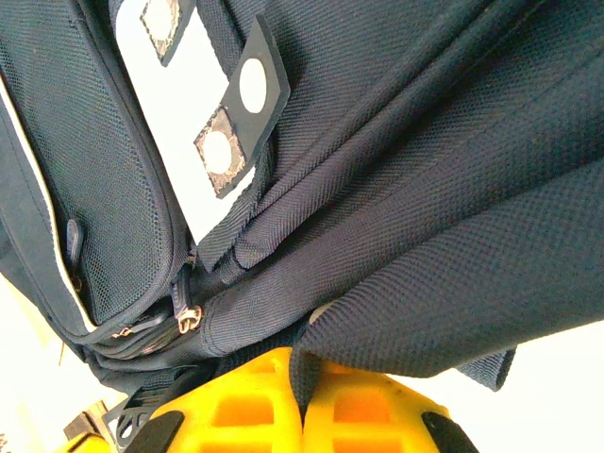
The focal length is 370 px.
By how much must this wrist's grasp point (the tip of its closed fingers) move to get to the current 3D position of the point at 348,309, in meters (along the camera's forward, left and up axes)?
(-0.019, -0.009, 0.020)

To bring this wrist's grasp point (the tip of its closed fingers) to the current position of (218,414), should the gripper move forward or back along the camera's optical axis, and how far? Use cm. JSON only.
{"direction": "back", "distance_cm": 2.8}

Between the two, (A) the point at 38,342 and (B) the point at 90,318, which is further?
(A) the point at 38,342

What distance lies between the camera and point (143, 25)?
0.486ft

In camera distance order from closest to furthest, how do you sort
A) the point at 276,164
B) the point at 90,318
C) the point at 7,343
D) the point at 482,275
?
1. the point at 482,275
2. the point at 276,164
3. the point at 90,318
4. the point at 7,343

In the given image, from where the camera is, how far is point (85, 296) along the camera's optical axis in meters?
0.22

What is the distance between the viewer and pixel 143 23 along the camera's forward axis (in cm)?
14.8

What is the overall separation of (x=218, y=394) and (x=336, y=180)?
0.222 ft

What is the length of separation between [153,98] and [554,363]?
0.628 ft

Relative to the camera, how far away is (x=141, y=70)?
0.511ft

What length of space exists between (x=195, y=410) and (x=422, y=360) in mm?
41

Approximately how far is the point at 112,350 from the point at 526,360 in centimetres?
21.4

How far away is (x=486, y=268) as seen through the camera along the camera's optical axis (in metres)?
0.07

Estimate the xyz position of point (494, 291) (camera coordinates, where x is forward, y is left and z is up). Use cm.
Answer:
(6.5, -3.4, -1.1)

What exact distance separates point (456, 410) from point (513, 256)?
13.5 cm

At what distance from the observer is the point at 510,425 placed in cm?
15.7

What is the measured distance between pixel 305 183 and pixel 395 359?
2.49 inches

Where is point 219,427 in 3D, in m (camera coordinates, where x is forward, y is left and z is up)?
(0.060, 0.013, -0.032)

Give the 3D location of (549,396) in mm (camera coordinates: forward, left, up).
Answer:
(145, -98, -66)

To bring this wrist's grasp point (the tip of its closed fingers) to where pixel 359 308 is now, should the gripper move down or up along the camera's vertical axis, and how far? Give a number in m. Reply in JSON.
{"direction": "up", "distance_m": 0.020}

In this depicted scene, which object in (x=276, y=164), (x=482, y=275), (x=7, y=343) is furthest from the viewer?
(x=7, y=343)

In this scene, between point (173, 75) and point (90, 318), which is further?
point (90, 318)

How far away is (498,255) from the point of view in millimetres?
67

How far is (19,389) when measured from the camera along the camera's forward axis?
2.150ft

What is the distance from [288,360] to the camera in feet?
0.27

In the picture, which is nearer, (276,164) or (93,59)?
(276,164)

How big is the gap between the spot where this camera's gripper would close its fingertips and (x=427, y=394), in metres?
0.12
